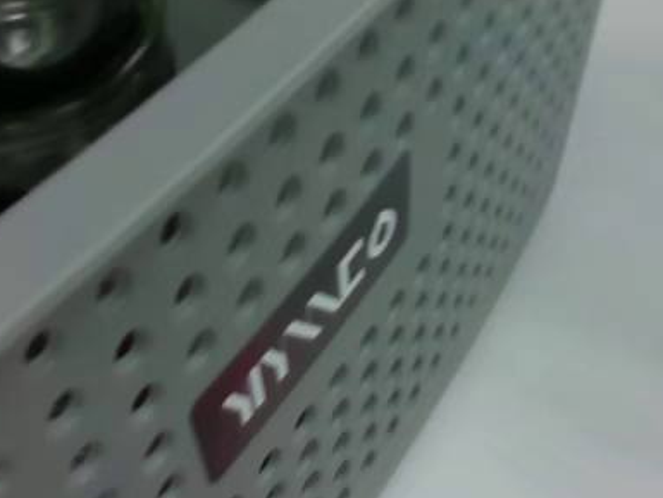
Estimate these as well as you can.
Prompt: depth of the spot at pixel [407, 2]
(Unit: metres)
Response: 0.145 m.

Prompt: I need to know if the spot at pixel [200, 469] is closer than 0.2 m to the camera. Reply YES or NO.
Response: YES.

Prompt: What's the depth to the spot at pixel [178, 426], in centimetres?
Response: 13.5 cm.

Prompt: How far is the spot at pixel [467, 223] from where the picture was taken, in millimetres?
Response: 214 mm.

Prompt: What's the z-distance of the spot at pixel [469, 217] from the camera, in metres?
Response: 0.214 m.

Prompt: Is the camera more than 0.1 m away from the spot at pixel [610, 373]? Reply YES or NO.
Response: YES.

